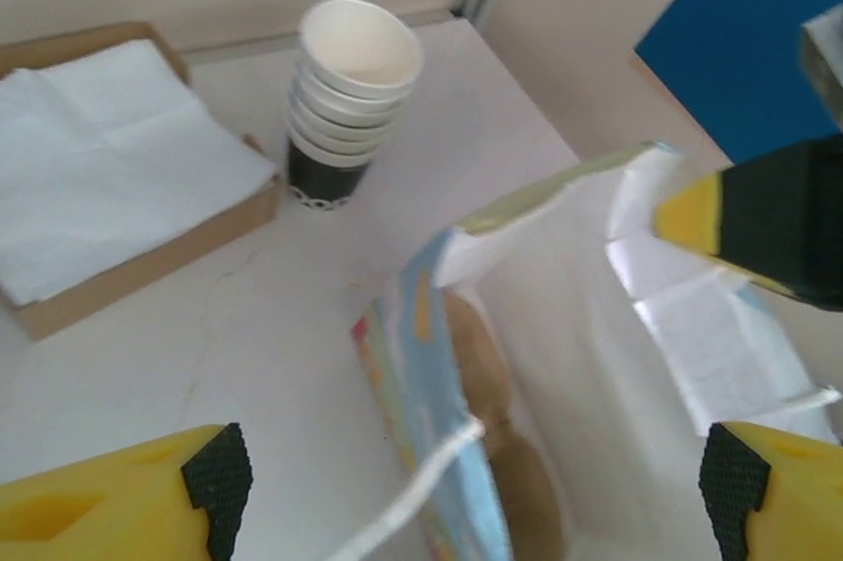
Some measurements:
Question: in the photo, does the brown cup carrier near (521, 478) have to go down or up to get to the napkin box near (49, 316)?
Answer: up

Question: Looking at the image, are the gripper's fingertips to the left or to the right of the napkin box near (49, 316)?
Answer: right

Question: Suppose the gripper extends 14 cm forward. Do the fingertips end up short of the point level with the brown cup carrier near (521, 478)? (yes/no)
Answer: yes

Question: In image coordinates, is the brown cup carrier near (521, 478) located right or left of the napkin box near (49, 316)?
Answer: right

